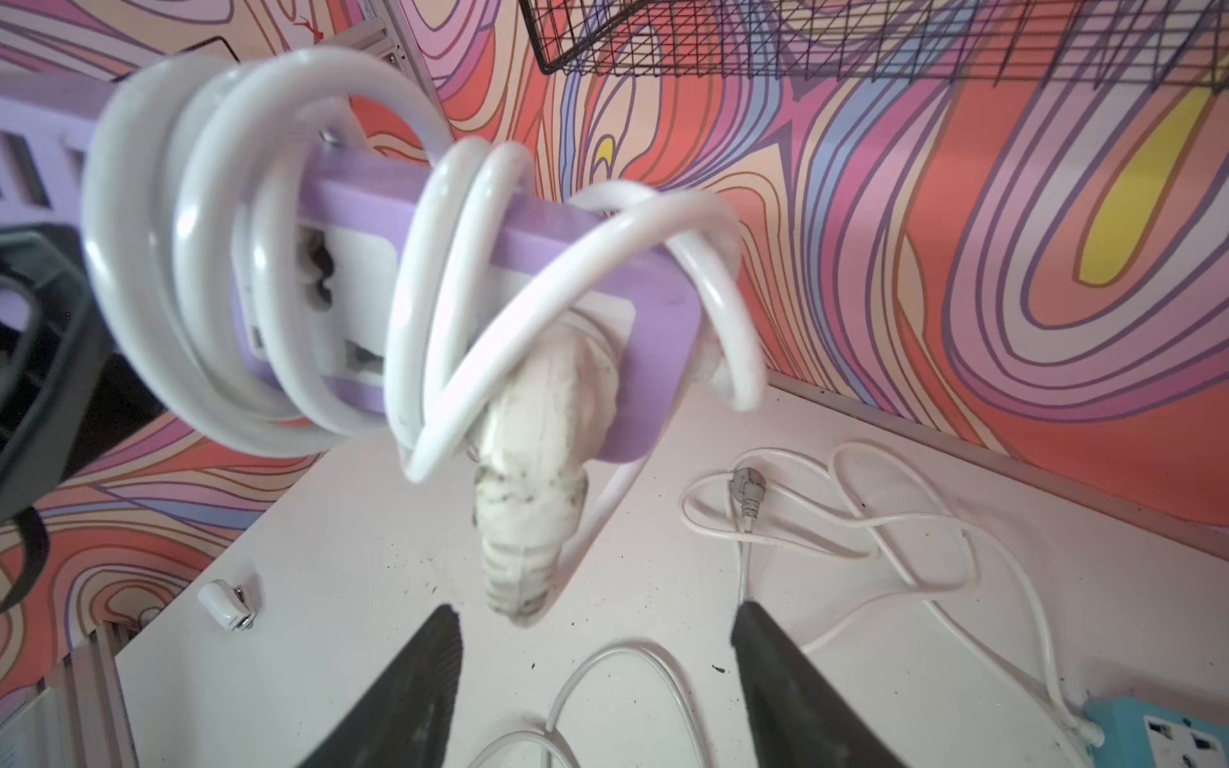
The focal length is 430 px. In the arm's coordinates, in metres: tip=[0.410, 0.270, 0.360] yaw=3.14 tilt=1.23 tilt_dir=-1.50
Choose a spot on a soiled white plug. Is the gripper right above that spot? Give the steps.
Soiled white plug: pixel (532, 505)
Going straight down, the gripper lands at: (678, 766)
Error right in the picture ≈ -0.004 m
Error up in the picture ≈ 0.008 m
Picture right, in the arm's axes = (cos(yaw), sin(yaw)) = (cos(3.14), sin(3.14)) = (-1.000, 0.002)
Picture up, in the arm's axes = (-sin(yaw), cos(yaw)) = (-0.002, -1.000)
Move = error right × picture right + error up × picture up = -0.004 × (-1.000, 0.002) + 0.008 × (-0.002, -1.000) = (0.004, -0.008) m
Goal = tip + move = (0.410, 0.270) + (0.004, -0.008) = (0.414, 0.262) m
Length of the move = √(0.004² + (-0.008)²) = 0.009 m
Lined up (within 0.02 m)? 0.009 < 0.02, so yes
